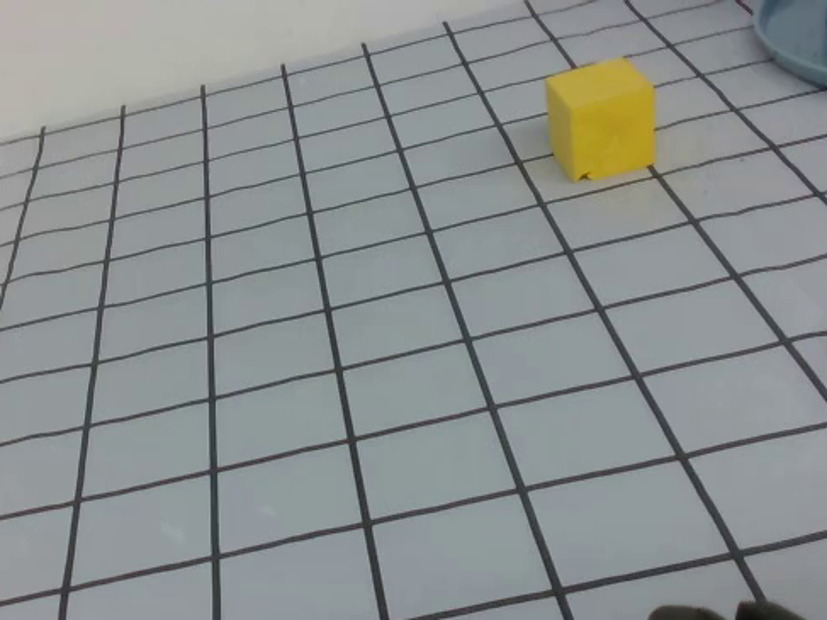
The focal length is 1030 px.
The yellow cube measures 1.8in across.
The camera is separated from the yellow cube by 17.3in.
